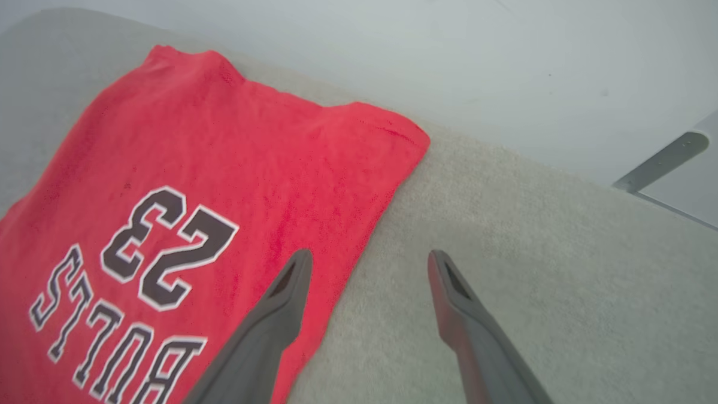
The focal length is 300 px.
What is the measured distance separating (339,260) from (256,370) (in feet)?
0.540

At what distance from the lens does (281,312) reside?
82mm

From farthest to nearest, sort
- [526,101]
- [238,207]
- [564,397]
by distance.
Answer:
[526,101], [238,207], [564,397]

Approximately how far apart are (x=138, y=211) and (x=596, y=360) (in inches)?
14.92

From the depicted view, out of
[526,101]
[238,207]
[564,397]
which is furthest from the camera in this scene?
[526,101]

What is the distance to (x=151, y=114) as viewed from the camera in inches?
12.06

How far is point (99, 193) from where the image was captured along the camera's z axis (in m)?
0.272

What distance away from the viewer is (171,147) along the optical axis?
28.8 centimetres

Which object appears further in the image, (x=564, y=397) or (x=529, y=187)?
(x=529, y=187)

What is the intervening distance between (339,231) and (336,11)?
33.5cm

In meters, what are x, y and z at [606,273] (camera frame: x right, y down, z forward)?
(0.194, 0.056, 0.224)

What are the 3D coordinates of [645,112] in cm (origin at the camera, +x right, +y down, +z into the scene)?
(32.3, -10.2, 31.9)

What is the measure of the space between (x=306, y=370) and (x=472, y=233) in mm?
161

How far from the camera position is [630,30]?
0.264 metres

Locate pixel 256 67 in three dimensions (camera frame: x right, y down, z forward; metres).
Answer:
(-0.115, -0.150, 0.336)

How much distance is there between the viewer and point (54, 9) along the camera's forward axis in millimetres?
442

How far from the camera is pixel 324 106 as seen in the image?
30.1cm

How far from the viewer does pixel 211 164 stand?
27.6 centimetres

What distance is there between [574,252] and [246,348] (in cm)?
25.6

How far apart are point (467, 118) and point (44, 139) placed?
0.529 metres

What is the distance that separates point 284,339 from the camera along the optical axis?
8.3cm

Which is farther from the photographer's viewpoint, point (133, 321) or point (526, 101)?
point (526, 101)

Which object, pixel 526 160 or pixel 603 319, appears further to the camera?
pixel 526 160
